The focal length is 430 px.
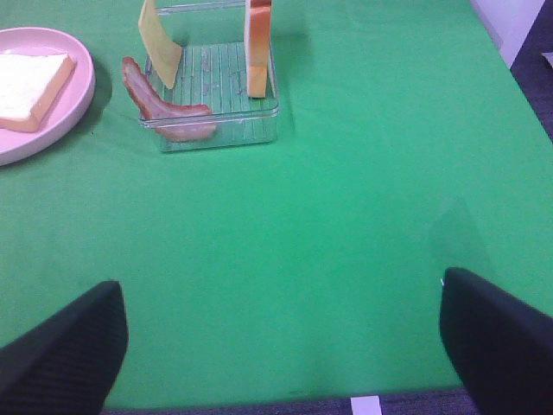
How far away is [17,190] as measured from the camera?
1.366 feet

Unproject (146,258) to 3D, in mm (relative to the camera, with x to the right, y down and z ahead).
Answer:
(-111, 57, 371)

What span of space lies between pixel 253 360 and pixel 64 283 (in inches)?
6.71

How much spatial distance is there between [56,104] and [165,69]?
124mm

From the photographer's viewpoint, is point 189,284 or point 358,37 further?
point 358,37

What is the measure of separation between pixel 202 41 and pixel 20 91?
211 millimetres

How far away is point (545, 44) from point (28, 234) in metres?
1.934

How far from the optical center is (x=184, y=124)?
412 mm

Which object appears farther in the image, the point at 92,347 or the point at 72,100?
the point at 72,100

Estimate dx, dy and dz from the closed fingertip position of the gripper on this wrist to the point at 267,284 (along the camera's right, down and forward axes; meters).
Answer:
(-0.007, 0.044, 0.233)

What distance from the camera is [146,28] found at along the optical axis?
1.454 ft

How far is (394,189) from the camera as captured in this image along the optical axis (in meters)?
0.404

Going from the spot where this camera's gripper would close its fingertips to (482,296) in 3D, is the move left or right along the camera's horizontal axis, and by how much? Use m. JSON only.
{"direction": "right", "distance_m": 0.047}

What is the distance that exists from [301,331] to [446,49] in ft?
1.256

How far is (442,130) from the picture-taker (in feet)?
1.459

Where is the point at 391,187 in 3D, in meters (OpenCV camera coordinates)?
(0.108, -0.004, 0.406)

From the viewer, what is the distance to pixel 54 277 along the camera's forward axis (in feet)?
1.189

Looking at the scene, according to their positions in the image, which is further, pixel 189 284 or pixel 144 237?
pixel 144 237

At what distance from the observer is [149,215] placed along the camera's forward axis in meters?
0.395

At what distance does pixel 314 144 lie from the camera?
0.440 m

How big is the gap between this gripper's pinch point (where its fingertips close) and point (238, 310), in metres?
0.232

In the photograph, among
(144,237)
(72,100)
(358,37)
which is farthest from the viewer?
(358,37)

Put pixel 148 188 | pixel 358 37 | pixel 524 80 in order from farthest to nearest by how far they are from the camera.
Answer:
pixel 524 80
pixel 358 37
pixel 148 188

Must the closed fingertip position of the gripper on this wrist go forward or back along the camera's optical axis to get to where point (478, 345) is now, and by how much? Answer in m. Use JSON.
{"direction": "back", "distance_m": 0.018}

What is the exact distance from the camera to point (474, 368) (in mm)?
104

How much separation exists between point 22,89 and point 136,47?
14.3cm

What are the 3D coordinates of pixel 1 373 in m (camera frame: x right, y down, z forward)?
(-0.048, 0.032, 0.075)
